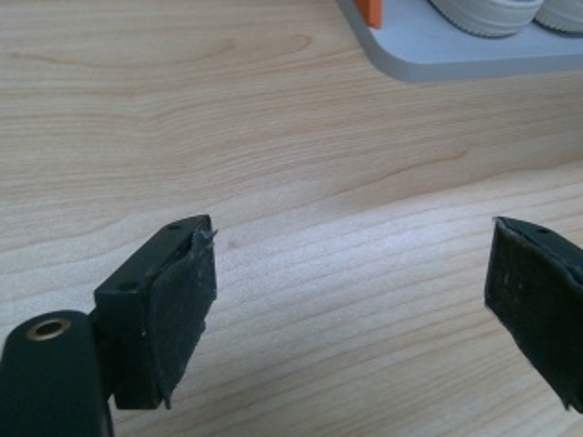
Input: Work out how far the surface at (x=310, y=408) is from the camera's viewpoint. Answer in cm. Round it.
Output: 12 centimetres
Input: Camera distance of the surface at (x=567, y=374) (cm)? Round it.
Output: 7 centimetres
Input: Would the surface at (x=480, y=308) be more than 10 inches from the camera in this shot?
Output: Nope
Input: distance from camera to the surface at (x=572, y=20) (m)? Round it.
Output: 0.23 metres
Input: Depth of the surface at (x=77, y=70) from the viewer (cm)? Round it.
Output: 18 centimetres
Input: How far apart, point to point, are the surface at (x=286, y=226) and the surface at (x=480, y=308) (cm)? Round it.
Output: 8 centimetres
